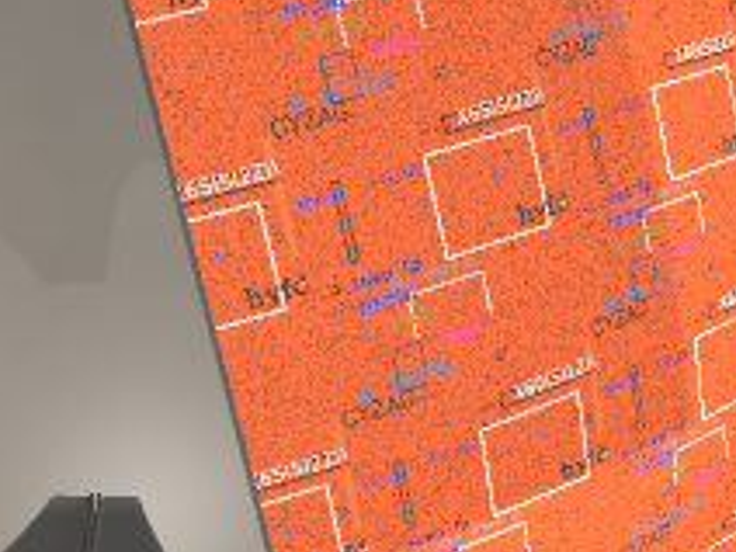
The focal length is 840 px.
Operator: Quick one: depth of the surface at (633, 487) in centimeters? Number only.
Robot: 124.2
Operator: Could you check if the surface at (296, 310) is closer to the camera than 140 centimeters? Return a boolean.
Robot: True
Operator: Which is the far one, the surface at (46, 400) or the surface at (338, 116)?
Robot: surface at (338, 116)
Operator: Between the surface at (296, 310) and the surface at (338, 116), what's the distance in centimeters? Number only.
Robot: 24.5
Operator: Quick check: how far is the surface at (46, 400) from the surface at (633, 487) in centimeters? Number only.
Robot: 119.4
